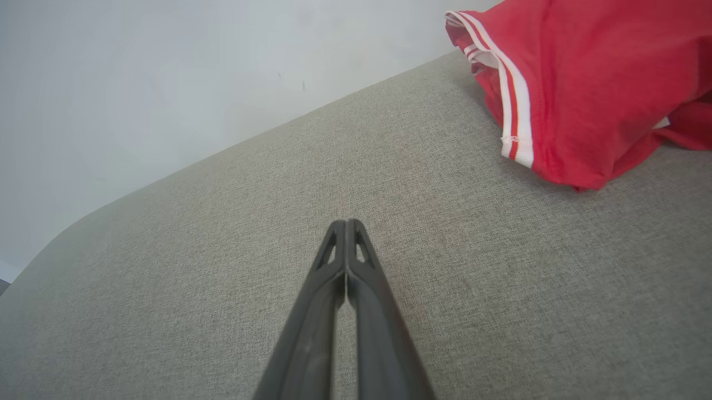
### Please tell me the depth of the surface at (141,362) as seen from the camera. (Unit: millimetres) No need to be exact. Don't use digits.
one hundred eighty-two millimetres

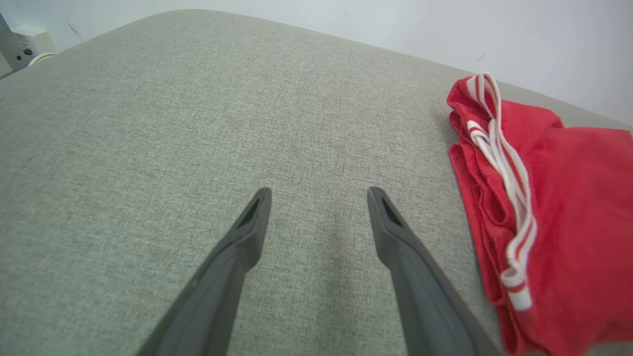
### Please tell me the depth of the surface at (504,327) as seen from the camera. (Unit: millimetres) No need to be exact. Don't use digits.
one hundred seventeen millimetres

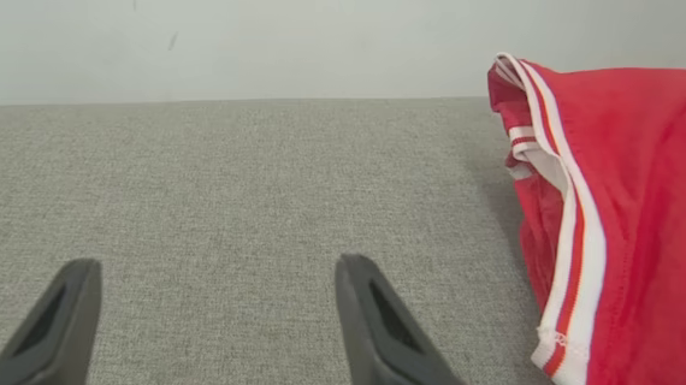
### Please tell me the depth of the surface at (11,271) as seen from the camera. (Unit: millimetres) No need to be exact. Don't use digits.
two hundred twenty-six millimetres

